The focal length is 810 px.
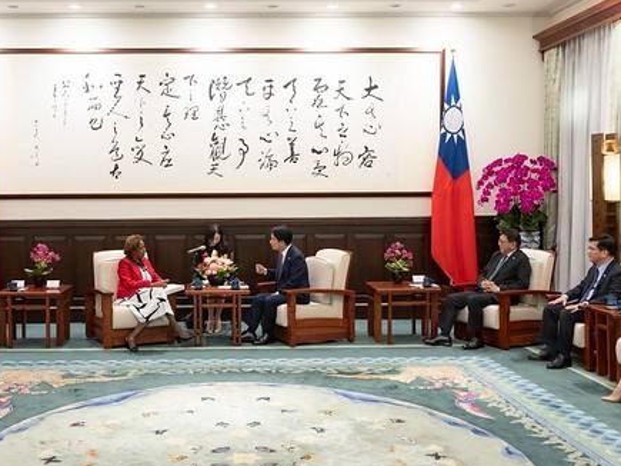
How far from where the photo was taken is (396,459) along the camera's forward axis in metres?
4.80

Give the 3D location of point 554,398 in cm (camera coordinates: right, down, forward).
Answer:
(185, 126, 639)

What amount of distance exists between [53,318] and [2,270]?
33.8 inches

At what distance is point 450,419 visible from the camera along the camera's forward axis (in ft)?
18.7

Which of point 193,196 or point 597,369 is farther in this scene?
point 193,196

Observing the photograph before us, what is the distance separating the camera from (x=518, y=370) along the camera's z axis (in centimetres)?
738

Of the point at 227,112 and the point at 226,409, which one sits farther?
the point at 227,112

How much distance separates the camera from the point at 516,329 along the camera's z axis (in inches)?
331

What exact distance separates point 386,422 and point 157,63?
583 centimetres

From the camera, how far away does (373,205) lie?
1014 cm

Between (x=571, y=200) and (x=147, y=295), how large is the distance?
4.89 meters

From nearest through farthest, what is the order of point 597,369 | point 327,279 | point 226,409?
1. point 226,409
2. point 597,369
3. point 327,279

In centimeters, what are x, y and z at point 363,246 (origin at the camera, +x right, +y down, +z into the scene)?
(64, 17, 1011)

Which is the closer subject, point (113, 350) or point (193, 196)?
point (113, 350)

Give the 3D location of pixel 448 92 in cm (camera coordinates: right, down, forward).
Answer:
(165, -169, 993)

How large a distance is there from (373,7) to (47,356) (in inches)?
216

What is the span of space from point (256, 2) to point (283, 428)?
5598 mm

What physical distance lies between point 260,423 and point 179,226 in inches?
186

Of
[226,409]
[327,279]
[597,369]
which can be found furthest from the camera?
[327,279]

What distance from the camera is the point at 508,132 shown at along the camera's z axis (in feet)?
33.9

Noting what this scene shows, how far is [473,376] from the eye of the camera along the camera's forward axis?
7.11 metres

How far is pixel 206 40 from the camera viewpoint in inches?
386

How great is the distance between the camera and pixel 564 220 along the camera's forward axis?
9.68 metres
